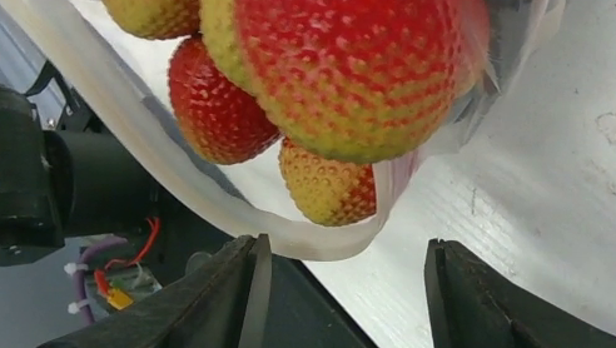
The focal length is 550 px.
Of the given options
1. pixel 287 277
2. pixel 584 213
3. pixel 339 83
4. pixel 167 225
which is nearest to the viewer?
pixel 339 83

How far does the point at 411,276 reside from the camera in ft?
0.832

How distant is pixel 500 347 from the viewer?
77 mm

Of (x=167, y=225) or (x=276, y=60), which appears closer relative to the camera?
(x=276, y=60)

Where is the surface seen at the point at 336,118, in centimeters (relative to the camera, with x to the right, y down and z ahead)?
(0.4, -0.8, 7.8)

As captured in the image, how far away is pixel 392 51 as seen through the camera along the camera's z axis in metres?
0.076

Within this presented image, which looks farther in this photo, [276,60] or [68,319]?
[68,319]

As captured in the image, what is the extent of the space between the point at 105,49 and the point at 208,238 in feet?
0.558

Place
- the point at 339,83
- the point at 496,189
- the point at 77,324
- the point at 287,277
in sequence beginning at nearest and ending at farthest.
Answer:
the point at 339,83 < the point at 496,189 < the point at 287,277 < the point at 77,324

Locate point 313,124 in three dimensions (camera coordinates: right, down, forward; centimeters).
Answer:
(0.1, -0.7, 7.9)

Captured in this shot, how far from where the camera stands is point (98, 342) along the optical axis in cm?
7.8

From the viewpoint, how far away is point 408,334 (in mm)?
254

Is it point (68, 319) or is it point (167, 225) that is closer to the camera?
point (167, 225)

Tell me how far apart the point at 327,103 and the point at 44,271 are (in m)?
0.435

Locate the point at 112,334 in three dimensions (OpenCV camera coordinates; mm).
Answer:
(-28, 23, 82)

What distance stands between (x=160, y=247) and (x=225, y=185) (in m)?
0.064

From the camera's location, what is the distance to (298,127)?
0.265ft

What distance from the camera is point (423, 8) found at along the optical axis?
0.078 m

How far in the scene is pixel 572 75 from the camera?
0.688ft

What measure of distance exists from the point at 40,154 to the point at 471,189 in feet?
0.684

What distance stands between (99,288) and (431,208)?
0.771 feet

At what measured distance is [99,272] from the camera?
346mm

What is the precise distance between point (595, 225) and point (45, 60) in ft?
1.250
